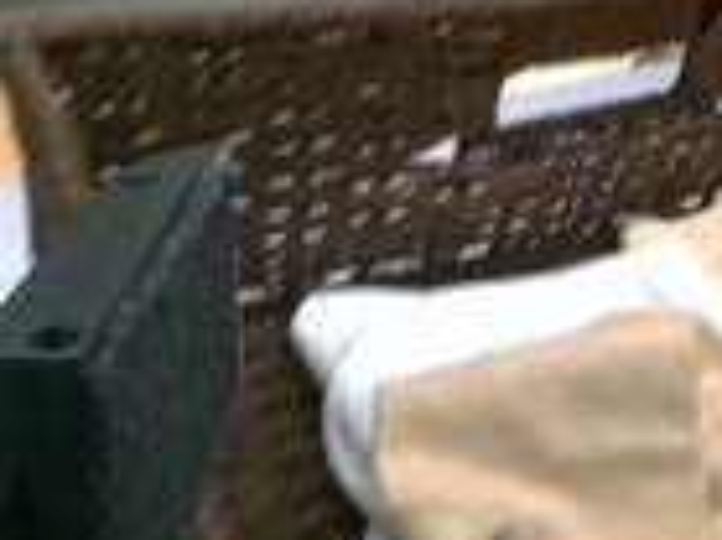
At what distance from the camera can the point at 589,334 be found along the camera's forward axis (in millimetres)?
293

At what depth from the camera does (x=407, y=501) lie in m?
0.283

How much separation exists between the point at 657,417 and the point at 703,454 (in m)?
0.016

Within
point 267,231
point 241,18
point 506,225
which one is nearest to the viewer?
point 241,18

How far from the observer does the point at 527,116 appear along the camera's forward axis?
14.96 inches

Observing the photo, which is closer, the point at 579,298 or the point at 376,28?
the point at 376,28

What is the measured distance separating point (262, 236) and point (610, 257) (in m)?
0.130

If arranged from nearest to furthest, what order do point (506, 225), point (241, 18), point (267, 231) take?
point (241, 18), point (267, 231), point (506, 225)

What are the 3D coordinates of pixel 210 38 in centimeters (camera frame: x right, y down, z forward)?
(-4.1, -6.4, 31.1)

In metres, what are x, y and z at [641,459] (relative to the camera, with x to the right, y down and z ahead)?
(0.072, 0.048, 0.291)

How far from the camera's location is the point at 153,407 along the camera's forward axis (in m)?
0.082

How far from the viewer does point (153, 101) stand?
31.7cm

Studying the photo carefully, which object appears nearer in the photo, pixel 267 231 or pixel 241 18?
pixel 241 18

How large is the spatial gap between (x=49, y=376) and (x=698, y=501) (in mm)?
251

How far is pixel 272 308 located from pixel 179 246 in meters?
0.297

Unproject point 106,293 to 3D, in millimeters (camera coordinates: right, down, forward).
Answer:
(-17, 1, 78)

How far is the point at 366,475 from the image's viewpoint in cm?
31.3

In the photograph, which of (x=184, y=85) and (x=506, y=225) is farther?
(x=506, y=225)

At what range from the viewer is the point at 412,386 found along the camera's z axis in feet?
0.958

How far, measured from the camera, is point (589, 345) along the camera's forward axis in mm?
291

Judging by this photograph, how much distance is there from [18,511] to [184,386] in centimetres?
1.8

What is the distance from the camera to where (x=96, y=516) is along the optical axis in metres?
0.075

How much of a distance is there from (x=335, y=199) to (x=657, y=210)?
0.141 m
